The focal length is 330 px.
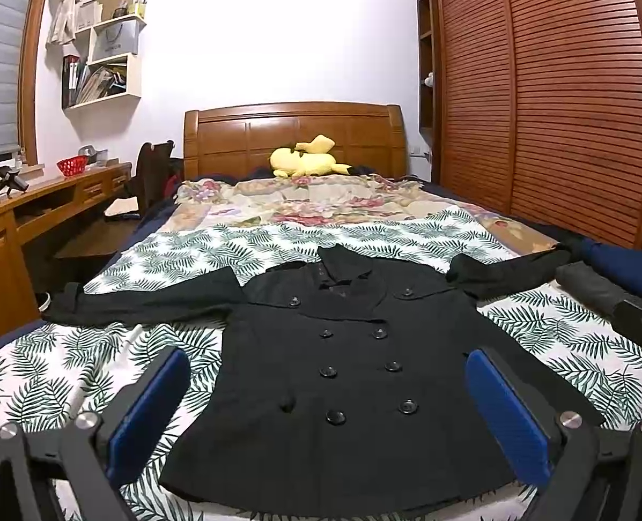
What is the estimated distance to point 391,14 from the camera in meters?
1.82

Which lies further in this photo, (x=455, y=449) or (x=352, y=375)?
(x=352, y=375)

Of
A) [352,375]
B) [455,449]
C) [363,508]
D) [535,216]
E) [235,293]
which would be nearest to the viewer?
[363,508]

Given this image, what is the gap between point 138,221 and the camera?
1.46m

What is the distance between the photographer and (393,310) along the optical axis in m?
0.60

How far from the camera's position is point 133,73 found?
159.9 cm

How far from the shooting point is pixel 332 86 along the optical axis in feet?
6.53

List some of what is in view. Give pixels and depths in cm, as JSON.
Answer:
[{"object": "floral quilt", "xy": [310, 197], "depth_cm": 164.4}, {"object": "wooden headboard", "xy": [290, 133], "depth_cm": 196.1}, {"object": "leaf-print sheet", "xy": [64, 370], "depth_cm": 39.9}]

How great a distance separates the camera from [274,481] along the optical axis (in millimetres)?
257

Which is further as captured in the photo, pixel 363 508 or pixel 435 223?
pixel 435 223

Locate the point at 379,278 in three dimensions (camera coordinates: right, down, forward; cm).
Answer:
(12.7, 3.9, 70.8)

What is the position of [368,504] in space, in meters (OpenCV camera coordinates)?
(0.040, 0.219, 0.235)

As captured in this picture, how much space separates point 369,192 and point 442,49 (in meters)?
1.01

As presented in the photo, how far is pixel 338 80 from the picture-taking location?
1.98m

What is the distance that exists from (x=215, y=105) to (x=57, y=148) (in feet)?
3.67

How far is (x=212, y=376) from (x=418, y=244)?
70.5cm

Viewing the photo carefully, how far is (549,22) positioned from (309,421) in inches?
54.63

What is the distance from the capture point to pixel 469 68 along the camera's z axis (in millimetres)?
1362
